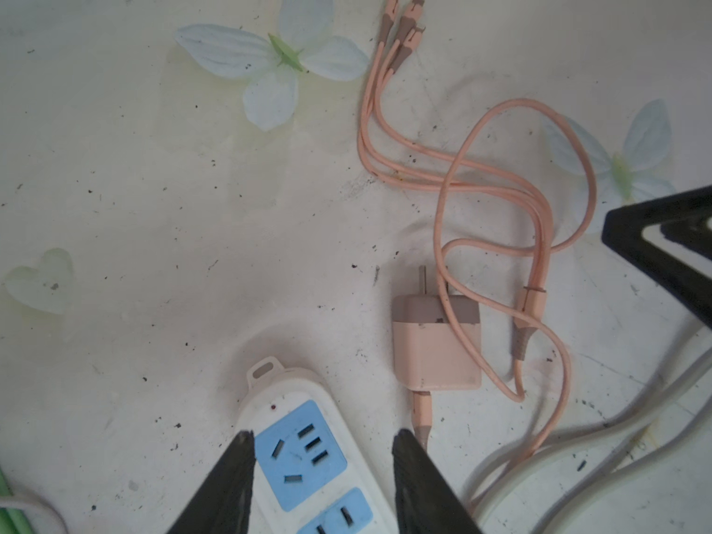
Input: What distance separates the plug seen at (436, 341) from the camera in centimeters? Digits only.
Output: 16.2
Input: How far left/right must the TCP travel to sit in line with the plug seen at (436, 341) in centimeters? Digits only. Use signs: + is right.
Output: 5.8
